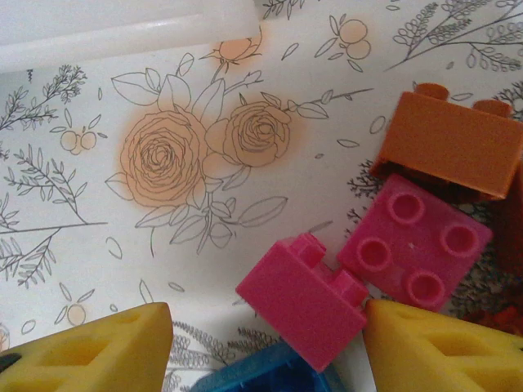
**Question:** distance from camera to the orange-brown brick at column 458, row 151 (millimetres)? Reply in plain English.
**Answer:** The camera sees the orange-brown brick at column 458, row 151 at a depth of 80 millimetres.

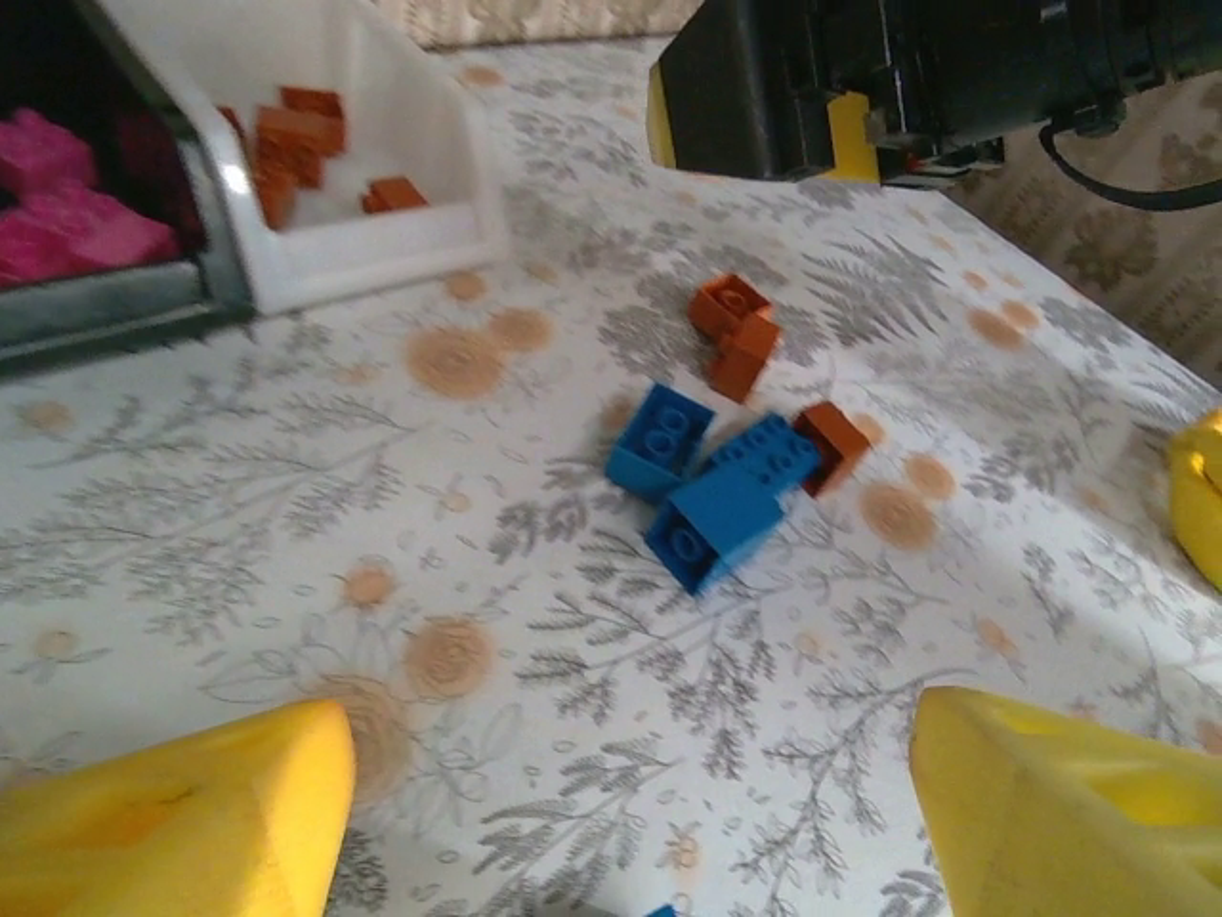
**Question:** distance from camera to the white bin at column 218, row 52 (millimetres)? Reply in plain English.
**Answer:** The camera sees the white bin at column 218, row 52 at a depth of 367 millimetres.

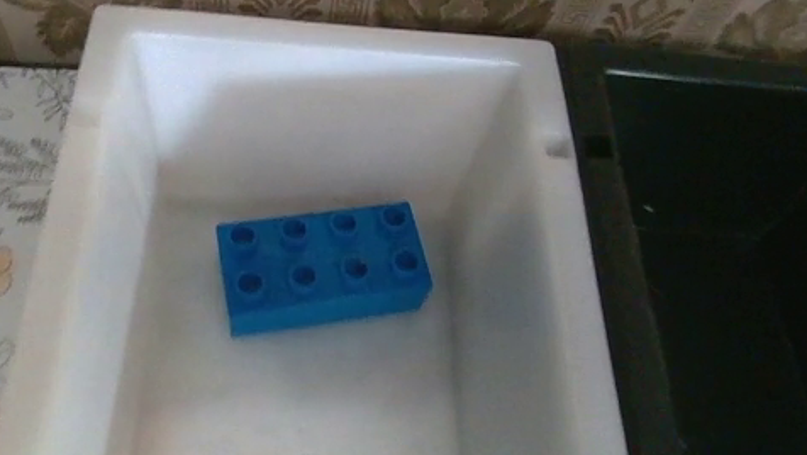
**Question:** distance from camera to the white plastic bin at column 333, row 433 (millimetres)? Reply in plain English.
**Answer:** The camera sees the white plastic bin at column 333, row 433 at a depth of 202 millimetres.

